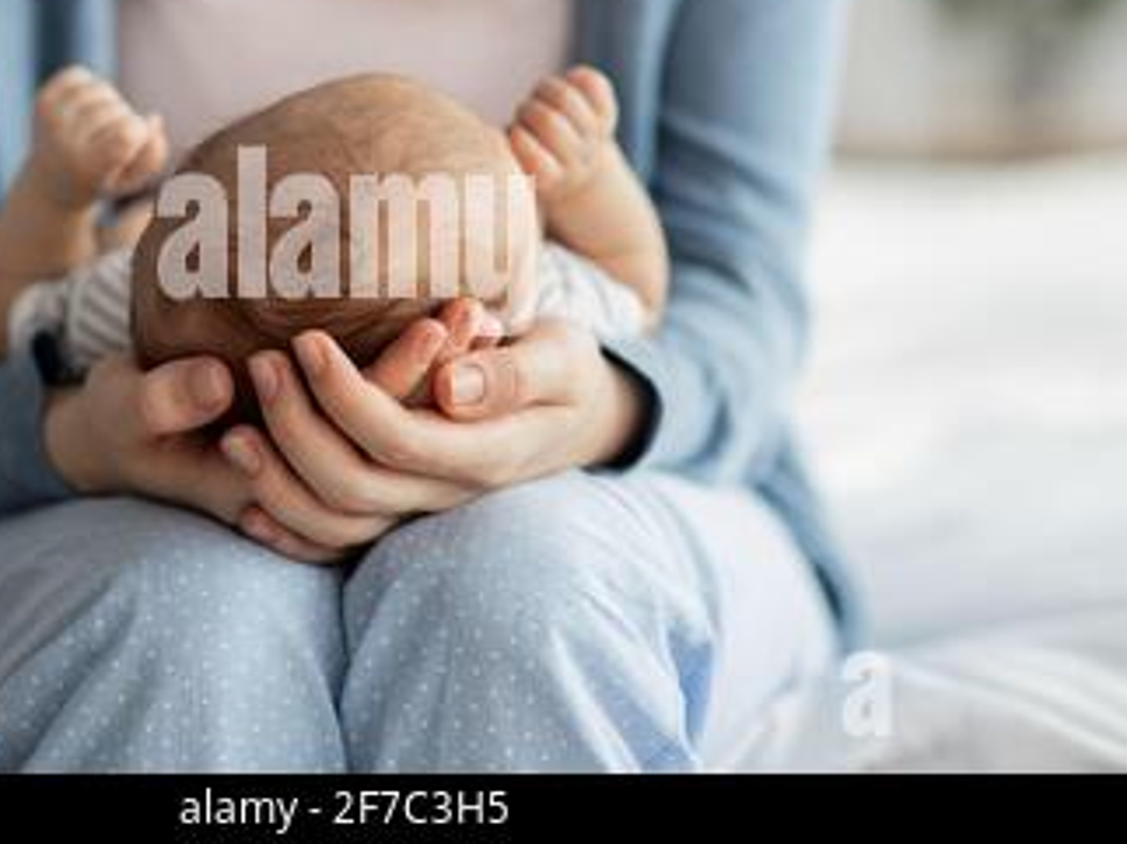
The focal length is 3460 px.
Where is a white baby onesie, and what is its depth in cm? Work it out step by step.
Position in the image: (106, 306)
Opposite edges: (8, 313), (638, 299)
Span in the image = √((638 − 8)² + (313 − 299)²) = 630 px
Real span ≈ 23.2 cm
Depth = focal length × real span ÷ span in the image = 3460 × 23.2 ÷ 630 = 127.4 cm
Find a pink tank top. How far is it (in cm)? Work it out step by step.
Position in the image: (327, 8)
Opposite edges: (120, 8), (568, 12)
Span in the image = √((568 − 120)² + (12 − 8)²) = 448 px
Real span ≈ 17.7 cm
Depth = focal length × real span ÷ span in the image = 3460 × 17.7 ÷ 448 = 136.7 cm
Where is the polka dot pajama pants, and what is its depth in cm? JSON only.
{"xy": [351, 642], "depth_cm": 118.2}
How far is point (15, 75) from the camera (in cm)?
144.0
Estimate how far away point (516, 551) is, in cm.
116.1
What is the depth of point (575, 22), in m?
1.369
